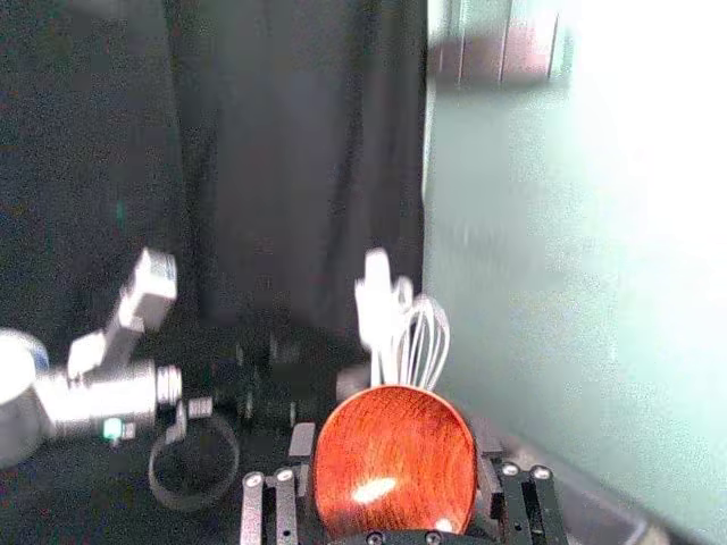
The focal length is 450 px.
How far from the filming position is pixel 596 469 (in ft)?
2.62

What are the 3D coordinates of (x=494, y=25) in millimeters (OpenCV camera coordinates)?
(234, -440, 786)

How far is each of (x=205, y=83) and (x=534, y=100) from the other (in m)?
0.56

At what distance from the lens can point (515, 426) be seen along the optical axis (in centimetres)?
91.7

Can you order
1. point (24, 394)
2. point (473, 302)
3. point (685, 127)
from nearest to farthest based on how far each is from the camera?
1. point (24, 394)
2. point (685, 127)
3. point (473, 302)

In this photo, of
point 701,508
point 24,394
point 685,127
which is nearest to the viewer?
point 24,394

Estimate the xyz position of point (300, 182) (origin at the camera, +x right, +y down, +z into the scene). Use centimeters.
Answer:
(-11.9, -17.5, 85.9)

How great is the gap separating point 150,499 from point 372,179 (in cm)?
66.8

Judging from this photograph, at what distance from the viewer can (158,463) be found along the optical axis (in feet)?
1.63

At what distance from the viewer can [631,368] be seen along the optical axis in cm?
72.3

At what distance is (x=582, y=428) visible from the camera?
807 mm

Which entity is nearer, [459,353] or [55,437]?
[55,437]

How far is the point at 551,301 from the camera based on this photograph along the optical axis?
31.80 inches

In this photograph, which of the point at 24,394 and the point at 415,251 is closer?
the point at 24,394

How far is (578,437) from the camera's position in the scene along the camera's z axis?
81.5 cm

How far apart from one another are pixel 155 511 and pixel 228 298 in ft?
1.55

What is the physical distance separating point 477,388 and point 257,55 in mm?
789

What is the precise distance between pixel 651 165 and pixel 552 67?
0.715ft

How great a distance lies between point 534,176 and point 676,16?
284 millimetres

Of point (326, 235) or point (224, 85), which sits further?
point (326, 235)

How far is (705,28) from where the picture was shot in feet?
1.89

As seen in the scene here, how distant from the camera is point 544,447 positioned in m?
0.87

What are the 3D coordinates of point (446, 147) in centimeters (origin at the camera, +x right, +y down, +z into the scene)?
(17.3, -25.9, 91.6)
